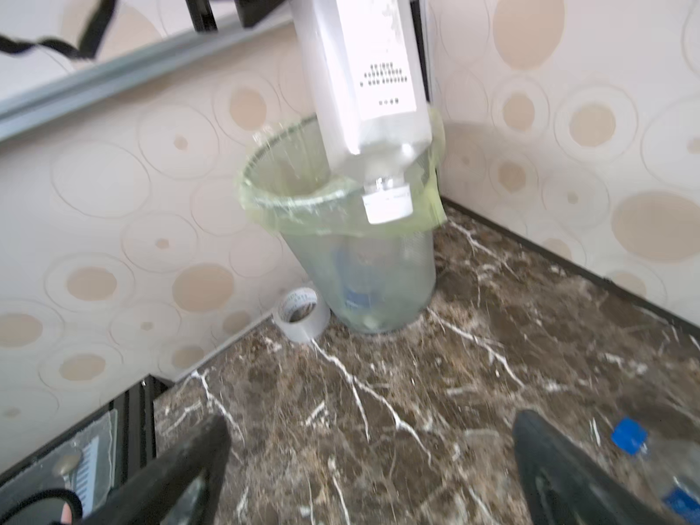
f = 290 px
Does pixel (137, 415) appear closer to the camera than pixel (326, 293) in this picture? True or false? False.
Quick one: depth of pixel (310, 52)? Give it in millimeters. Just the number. 169
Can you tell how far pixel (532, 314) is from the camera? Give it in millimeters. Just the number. 444
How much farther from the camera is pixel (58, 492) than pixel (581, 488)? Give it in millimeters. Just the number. 424
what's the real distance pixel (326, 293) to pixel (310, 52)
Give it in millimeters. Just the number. 343
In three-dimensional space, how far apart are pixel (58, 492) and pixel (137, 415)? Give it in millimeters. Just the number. 121
